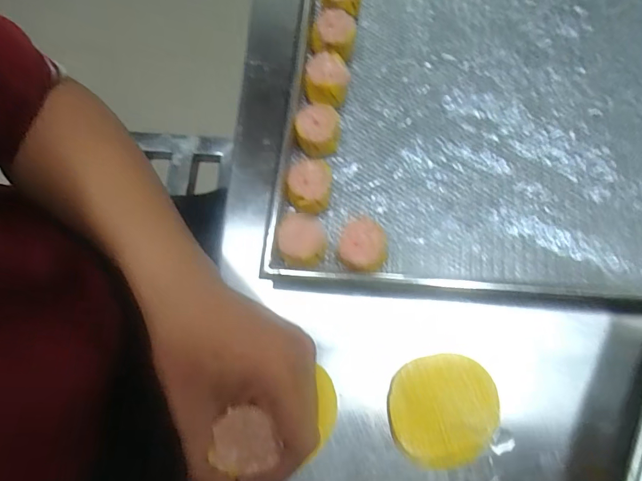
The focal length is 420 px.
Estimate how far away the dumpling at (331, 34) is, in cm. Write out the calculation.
Edges: (342, 9), (342, 58)
Real span: about 4.5 cm
Span in the image = 58 - 9 = 49 px
Distance from the camera = focal length * real span / span in the image = 420 * 4.5 / 49 = 38.6 cm
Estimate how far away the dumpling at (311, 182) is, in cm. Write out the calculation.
Edges: (308, 158), (308, 213)
Real span: about 4.6 cm
Span in the image = 213 - 158 = 55 px
Distance from the camera = focal length * real span / span in the image = 420 * 4.6 / 55 = 35.1 cm
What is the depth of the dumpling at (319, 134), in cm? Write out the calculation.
Edges: (316, 104), (316, 158)
Real span: about 4.6 cm
Span in the image = 158 - 104 = 54 px
Distance from the camera = focal length * real span / span in the image = 420 * 4.6 / 54 = 35.8 cm
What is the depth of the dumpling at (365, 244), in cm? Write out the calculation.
Edges: (363, 215), (363, 272)
Real span: about 4.5 cm
Span in the image = 272 - 215 = 57 px
Distance from the camera = focal length * real span / span in the image = 420 * 4.5 / 57 = 33.2 cm
